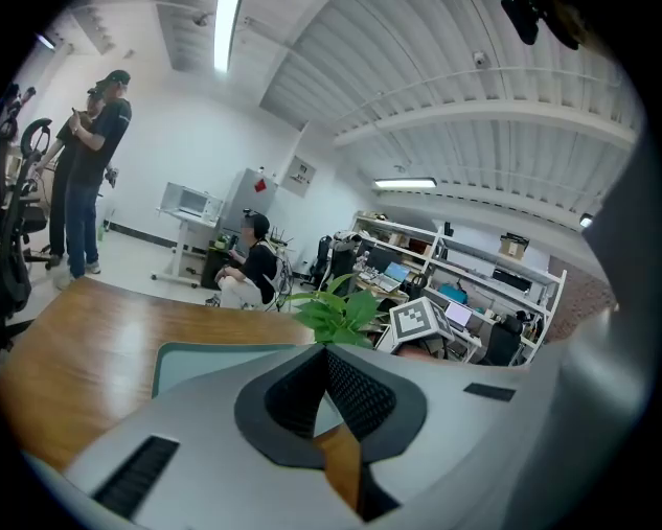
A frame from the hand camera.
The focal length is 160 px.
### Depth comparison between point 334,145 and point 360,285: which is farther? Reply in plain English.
Of point 334,145 and point 360,285, the more remote from the camera is point 334,145.

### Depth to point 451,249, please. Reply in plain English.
Point 451,249 lies at roughly 253 centimetres from the camera.

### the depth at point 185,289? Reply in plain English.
The scene depth at point 185,289 is 135 centimetres.

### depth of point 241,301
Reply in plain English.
Point 241,301 sits 123 centimetres from the camera.

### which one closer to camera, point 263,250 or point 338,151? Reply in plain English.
In the depth comparison of point 263,250 and point 338,151, the closer one is point 263,250.

